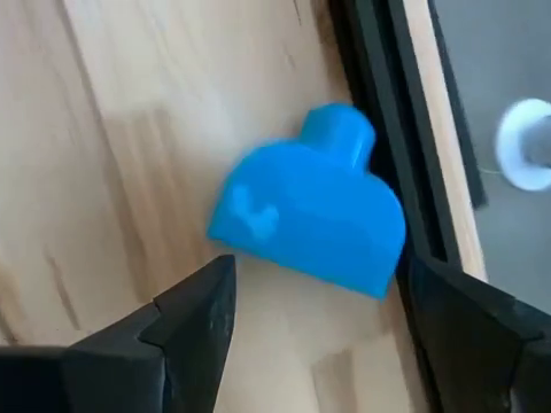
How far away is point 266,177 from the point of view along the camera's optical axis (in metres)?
0.111

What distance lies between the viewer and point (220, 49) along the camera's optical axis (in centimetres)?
13.6

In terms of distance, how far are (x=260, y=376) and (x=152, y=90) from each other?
0.377ft

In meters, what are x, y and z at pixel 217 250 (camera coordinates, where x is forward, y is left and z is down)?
(0.139, 0.021, 0.016)

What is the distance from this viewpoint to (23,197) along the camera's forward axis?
0.402 feet

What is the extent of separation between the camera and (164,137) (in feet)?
0.436

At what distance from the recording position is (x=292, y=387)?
0.150 metres

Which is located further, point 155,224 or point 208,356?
point 155,224

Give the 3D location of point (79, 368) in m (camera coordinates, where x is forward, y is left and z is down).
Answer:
(0.041, 0.021, 0.018)

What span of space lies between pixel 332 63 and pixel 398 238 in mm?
74

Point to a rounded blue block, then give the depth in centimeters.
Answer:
(307, 224), 11.4 centimeters

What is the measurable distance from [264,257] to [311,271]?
0.61 inches

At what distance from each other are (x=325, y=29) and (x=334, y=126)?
50mm

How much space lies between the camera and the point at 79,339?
5.08 inches

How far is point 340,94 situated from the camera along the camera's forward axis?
149 mm

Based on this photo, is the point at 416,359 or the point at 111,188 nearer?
the point at 111,188

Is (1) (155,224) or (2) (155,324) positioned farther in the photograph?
(1) (155,224)

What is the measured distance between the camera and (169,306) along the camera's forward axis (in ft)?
0.241
